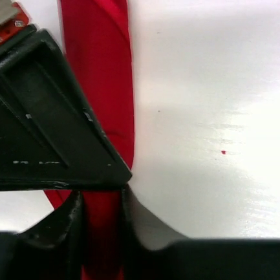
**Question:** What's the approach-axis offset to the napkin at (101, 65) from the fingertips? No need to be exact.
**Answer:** 2 inches in the pointing direction.

